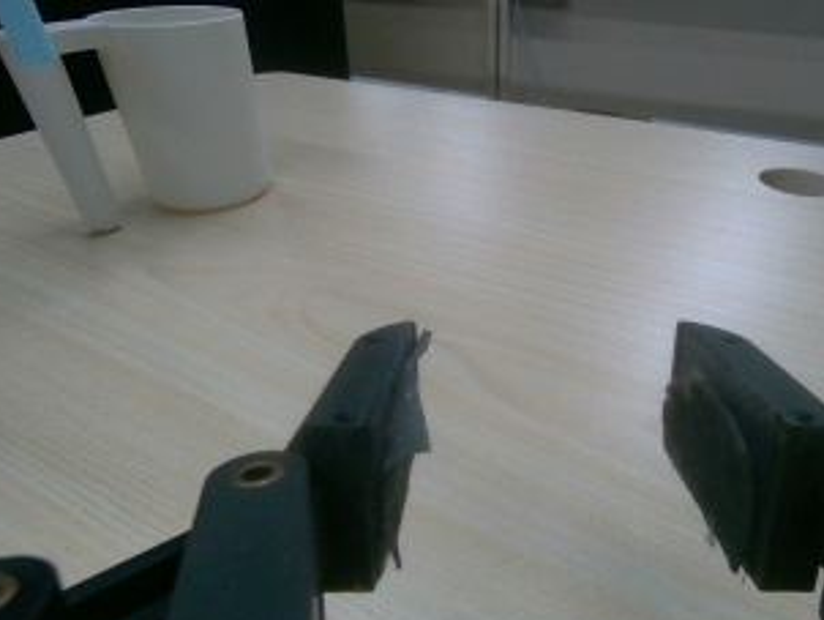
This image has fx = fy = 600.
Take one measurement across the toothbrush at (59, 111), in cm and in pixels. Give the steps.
True size ≈ 2.2 cm
Edge pixels: (35, 124), (76, 103)
Apparent size = √((76 - 35)² + (124 - 103)²) = 46 px
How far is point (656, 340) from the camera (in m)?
0.238
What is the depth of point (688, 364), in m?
0.095
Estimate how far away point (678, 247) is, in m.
0.305
